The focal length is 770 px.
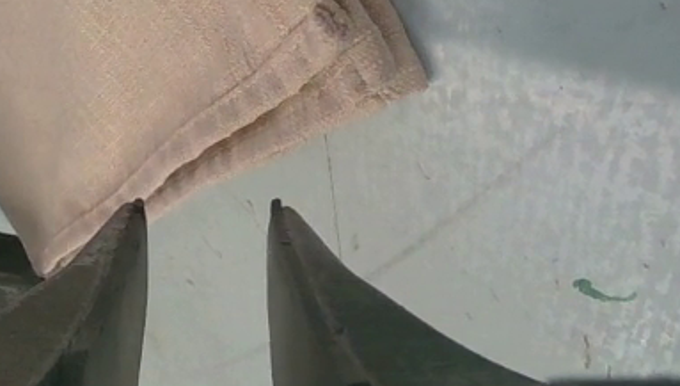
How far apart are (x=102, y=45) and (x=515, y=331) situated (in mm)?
145

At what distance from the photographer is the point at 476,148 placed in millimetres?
164

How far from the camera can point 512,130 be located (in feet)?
0.51

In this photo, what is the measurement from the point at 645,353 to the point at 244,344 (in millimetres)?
153

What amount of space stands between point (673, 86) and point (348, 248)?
3.90 inches

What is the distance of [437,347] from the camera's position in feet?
0.28

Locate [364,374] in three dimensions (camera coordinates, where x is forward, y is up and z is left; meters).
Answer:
(0.074, -0.017, -0.002)

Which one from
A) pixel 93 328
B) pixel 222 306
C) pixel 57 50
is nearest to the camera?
pixel 93 328

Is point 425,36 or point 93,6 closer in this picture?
point 425,36

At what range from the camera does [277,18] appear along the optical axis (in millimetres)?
172

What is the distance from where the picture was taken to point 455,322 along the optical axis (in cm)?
20.0

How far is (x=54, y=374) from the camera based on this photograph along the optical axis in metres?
0.07

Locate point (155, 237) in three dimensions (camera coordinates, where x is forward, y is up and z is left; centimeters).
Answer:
(28.4, -1.7, 7.0)

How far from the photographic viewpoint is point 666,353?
0.539 feet

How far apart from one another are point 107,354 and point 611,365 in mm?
124

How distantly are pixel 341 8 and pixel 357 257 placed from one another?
0.256 ft

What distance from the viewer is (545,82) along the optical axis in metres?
0.14

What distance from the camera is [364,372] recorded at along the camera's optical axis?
7.4 centimetres

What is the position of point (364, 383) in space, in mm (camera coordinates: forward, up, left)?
(69, -16, -2)

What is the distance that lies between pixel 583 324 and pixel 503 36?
0.07 metres

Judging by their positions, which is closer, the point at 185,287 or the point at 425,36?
the point at 425,36

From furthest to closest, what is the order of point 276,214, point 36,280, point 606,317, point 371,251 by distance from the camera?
point 36,280
point 371,251
point 606,317
point 276,214

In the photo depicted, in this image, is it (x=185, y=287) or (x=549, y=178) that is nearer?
(x=549, y=178)
